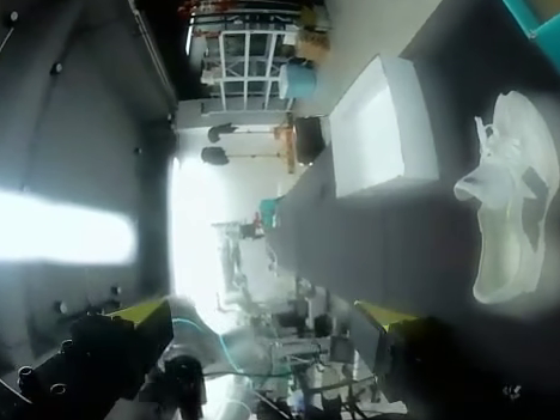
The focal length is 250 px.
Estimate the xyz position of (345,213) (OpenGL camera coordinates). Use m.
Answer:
(0.259, -0.014, -0.983)

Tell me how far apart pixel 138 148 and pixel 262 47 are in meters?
2.813

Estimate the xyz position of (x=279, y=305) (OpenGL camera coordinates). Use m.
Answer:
(0.002, -1.484, -3.728)

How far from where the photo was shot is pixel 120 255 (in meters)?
3.512

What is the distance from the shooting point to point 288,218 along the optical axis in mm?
2194

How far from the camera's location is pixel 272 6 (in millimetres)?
2574

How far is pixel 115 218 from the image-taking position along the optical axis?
3.413 metres

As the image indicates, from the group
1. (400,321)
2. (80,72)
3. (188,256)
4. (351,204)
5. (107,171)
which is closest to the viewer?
(400,321)

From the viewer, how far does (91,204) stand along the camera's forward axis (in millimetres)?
2772

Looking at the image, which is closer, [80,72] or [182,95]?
[80,72]

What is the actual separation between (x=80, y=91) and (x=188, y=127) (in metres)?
2.621

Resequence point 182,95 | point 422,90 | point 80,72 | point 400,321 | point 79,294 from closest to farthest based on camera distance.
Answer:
point 400,321 → point 422,90 → point 80,72 → point 79,294 → point 182,95

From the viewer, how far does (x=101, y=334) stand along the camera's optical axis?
58 millimetres

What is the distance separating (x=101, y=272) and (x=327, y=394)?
3.373 m

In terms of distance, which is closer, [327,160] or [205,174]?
[327,160]

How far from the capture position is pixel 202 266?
4439 millimetres

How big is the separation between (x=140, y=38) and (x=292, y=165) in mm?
3599

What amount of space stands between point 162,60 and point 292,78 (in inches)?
92.47

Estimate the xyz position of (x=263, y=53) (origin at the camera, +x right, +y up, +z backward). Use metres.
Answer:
(-0.231, 2.579, -3.580)

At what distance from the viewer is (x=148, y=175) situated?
444.7 cm

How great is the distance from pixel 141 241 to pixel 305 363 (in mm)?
3778

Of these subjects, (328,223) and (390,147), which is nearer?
(390,147)

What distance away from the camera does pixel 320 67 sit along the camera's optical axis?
3139 mm
